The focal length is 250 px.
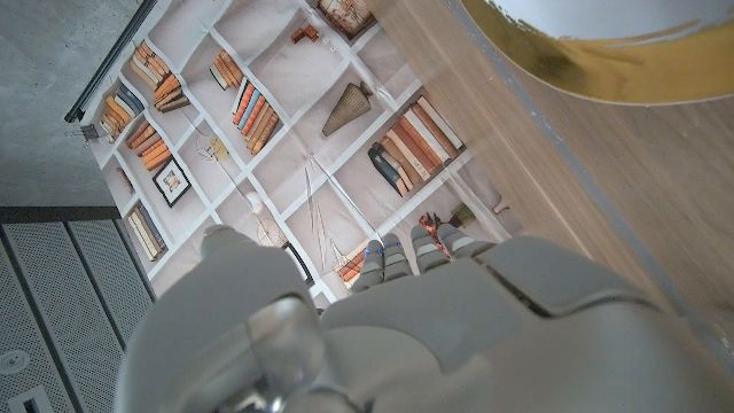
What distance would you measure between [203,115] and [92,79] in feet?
1.582

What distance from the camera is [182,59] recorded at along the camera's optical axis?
70.9cm

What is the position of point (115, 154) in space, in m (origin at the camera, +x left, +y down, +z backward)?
(0.744, -0.164, -0.771)

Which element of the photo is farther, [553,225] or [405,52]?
[405,52]

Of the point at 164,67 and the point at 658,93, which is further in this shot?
the point at 164,67

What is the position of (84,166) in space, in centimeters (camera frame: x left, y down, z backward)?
(123.2, -18.9, -113.5)

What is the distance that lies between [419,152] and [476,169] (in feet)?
0.381

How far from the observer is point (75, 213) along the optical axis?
50.22 inches

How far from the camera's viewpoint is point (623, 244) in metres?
0.250

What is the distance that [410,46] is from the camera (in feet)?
1.501

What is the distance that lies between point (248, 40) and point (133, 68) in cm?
40.5

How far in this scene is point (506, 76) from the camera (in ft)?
0.841

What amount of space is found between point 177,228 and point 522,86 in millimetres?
806

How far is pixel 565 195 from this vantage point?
0.954 ft

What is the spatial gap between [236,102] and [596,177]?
2.317 ft

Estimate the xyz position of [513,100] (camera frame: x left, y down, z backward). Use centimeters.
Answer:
(-16.1, -11.0, -27.0)

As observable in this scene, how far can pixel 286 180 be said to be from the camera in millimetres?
605

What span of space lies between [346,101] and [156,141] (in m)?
0.571

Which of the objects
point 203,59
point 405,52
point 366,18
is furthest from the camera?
point 203,59

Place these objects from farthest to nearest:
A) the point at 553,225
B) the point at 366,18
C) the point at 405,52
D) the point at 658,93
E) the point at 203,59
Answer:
the point at 203,59, the point at 366,18, the point at 405,52, the point at 553,225, the point at 658,93

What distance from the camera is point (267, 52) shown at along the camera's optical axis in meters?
0.624

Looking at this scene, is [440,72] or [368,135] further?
[368,135]

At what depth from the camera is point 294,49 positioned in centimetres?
60.2
